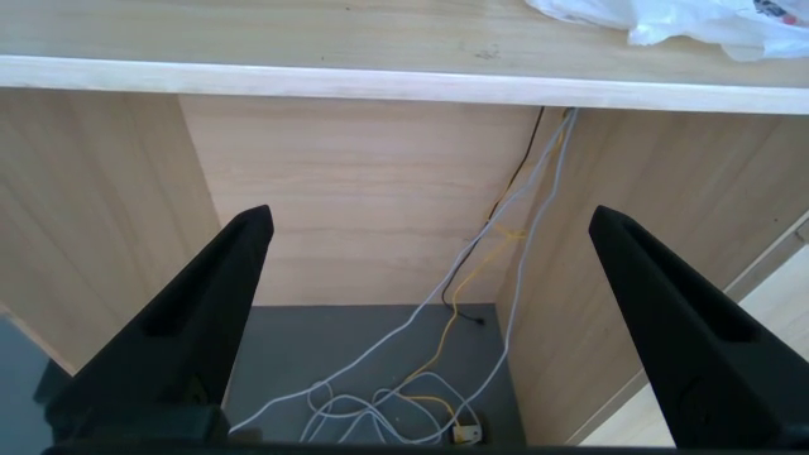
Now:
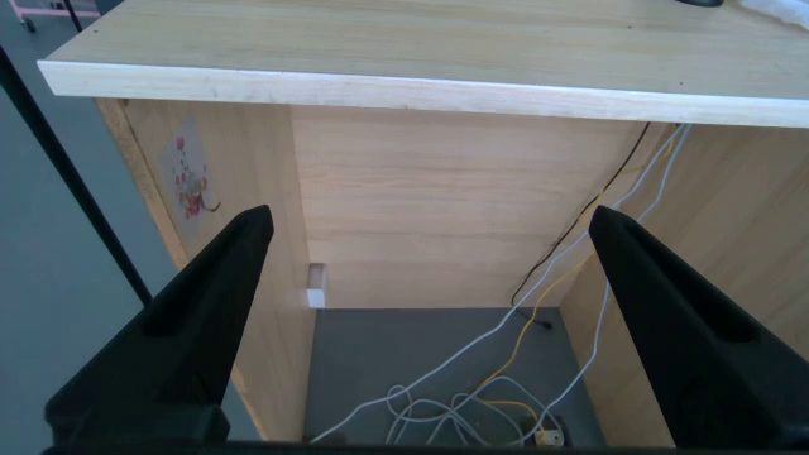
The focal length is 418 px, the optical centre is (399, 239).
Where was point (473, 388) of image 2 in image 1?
[396, 384]
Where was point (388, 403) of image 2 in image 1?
[308, 399]
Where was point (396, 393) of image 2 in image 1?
[312, 388]
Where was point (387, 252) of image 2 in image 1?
[307, 247]
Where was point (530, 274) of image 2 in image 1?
[457, 270]
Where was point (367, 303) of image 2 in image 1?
[299, 299]
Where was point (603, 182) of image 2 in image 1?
[509, 175]
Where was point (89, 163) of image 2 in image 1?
hidden
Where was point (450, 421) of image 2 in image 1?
[369, 417]
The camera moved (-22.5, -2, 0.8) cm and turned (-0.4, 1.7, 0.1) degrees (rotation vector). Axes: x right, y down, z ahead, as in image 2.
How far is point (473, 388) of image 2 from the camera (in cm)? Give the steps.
Same point in image 1: (396, 384)
Lens distortion: small
Without the rotation = (396, 384) rotated by (0.4, -1.7, -0.1) degrees = (384, 381)
Parallax in x = 384 − 473 = -89 px
Pixels from centre = 384 − 399 = -15 px
Depth = (focal length × move right − pixels from centre × move ahead) ÷ parallax = (418 × (-22.5) − (-15) × 0.8) ÷ (-89) = (-9405 − (-12)) ÷ (-89) = -9393 ÷ (-89) = 105.5 cm
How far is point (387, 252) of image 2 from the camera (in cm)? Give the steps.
Same point in image 1: (307, 247)
Lens distortion: small
Without the rotation = (307, 247) rotated by (0.4, -1.7, -0.1) degrees = (294, 244)
Parallax in x = 294 − 387 = -93 px
Pixels from centre = 294 − 399 = -105 px
Depth = (focal length × move right − pixels from centre × move ahead) ÷ parallax = (418 × (-22.5) − (-105) × 0.8) ÷ (-93) = (-9405 − (-84)) ÷ (-93) = -9321 ÷ (-93) = 100.2 cm
